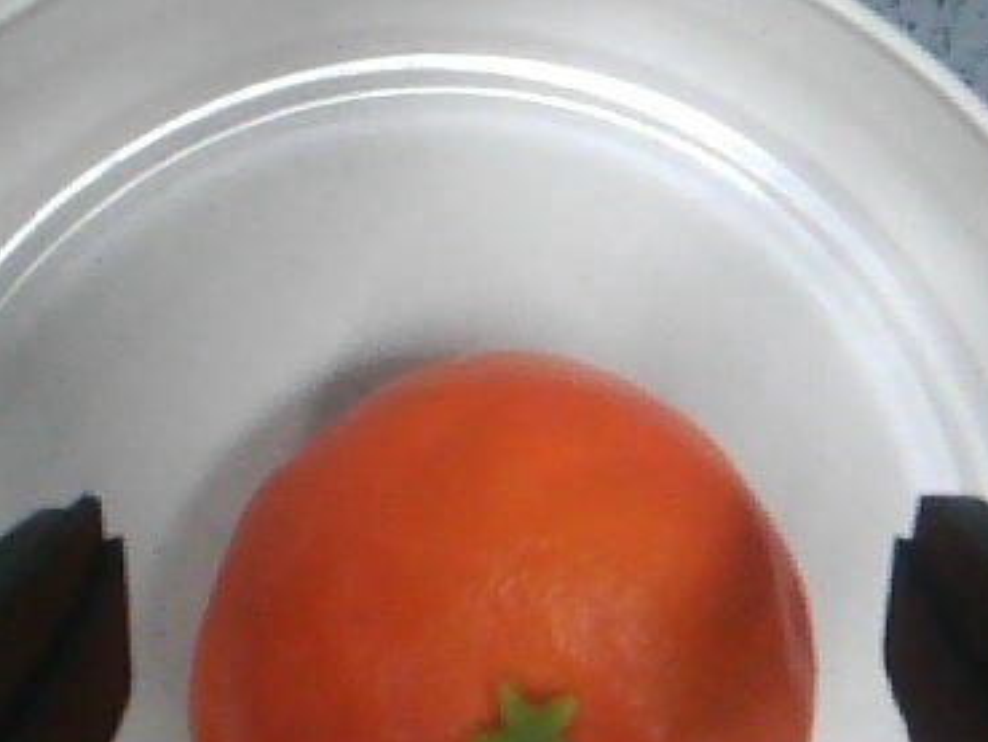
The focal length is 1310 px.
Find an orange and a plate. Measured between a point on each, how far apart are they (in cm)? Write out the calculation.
Orange: pixel (504, 654), depth: about 12.4 cm
Plate: pixel (303, 140), depth: about 19.3 cm
Offset in the image plane: about 6.3 cm
Depth offset = 19.3 - 12.4 = 6.9 cm
Total distance = sqrt(offset in the image plane^2 + depth offset^2) = sqrt(6.3^2 + 6.9^2) = 9.3 cm
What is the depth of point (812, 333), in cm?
20.1
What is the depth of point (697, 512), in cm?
13.7
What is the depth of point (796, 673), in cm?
13.9
